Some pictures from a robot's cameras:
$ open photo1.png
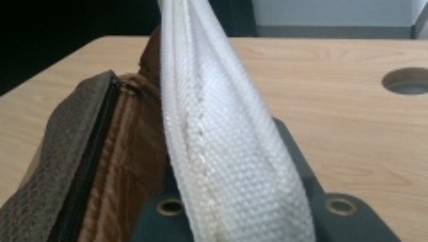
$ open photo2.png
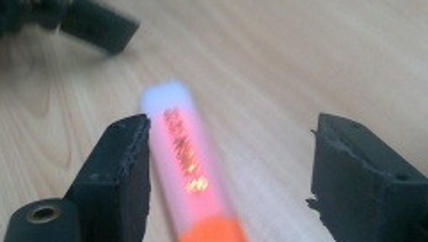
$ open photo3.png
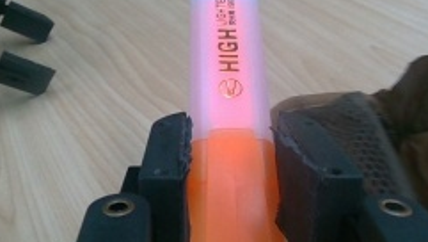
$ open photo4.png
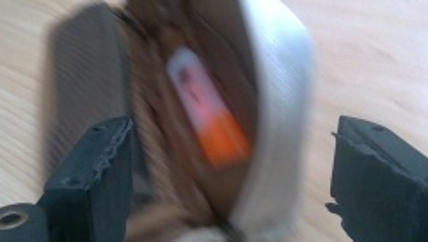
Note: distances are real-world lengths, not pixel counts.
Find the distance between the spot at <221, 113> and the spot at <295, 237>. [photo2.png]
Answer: Close to 7.3 centimeters.
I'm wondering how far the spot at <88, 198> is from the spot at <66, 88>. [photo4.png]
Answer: Looks like 17.5 centimeters.
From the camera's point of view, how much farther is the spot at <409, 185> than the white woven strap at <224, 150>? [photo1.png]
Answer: Just about 18.4 centimeters.
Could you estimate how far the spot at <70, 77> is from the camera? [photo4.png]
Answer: Roughly 23.2 centimeters from the viewpoint.
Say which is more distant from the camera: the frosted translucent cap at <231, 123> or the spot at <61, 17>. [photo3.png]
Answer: The spot at <61, 17> is the more distant one.
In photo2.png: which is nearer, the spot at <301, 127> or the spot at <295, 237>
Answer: The spot at <295, 237> is closer to the camera.
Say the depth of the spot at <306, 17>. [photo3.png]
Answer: Depth: 35.3 centimeters.
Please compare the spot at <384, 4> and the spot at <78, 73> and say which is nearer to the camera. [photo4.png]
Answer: That would be the spot at <78, 73>.
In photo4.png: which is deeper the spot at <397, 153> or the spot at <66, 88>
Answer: I think the spot at <66, 88>.
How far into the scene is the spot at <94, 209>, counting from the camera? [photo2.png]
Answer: That's 7.0 centimeters.
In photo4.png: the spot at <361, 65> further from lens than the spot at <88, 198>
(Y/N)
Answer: Y.
